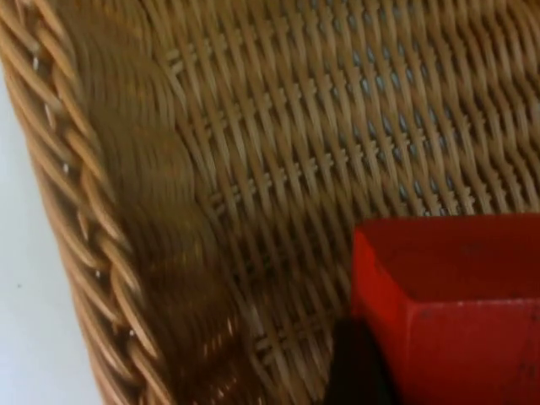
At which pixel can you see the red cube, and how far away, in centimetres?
<456, 305>, 8 centimeters
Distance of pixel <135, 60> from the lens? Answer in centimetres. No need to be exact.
Approximately 15 centimeters
